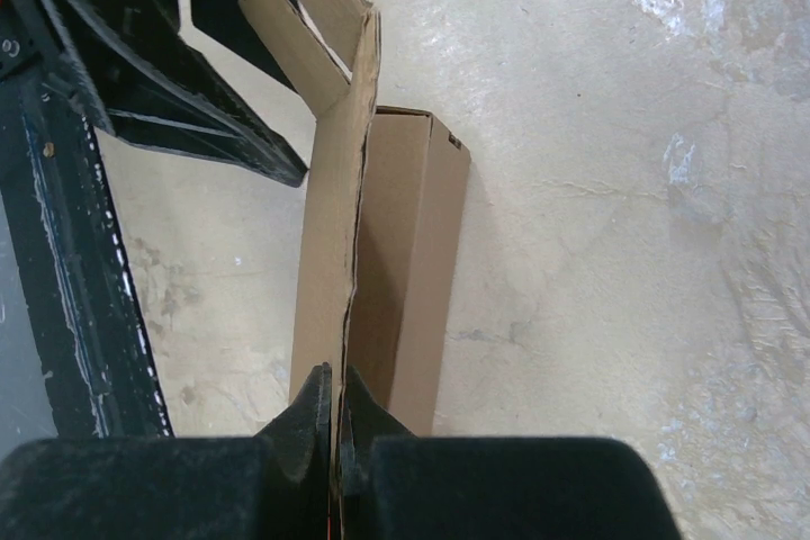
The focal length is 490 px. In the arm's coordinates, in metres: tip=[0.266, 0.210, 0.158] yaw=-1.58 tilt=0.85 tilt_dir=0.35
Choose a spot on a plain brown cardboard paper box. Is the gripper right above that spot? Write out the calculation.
Plain brown cardboard paper box: at (394, 145)
Spot straight below the gripper: (384, 338)
Gap right in the picture: about 0.004 m
Gap up in the picture: about 0.075 m
Picture right, in the arm's axes = (cos(yaw), sin(yaw)) = (cos(-1.58), sin(-1.58)) = (-0.009, -1.000)
Picture up, in the arm's axes = (-sin(yaw), cos(yaw)) = (1.000, -0.009)
Move = gap right * picture right + gap up * picture up = 0.004 * (-0.009, -1.000) + 0.075 * (1.000, -0.009) = (0.075, -0.005) m
Target = tip + move = (0.266, 0.210) + (0.075, -0.005) = (0.341, 0.205) m
Length of the move = sqrt(0.075^2 + (-0.005)^2) = 0.075 m
Lined up (within 0.02 m)? 0.075 >= 0.02, so no
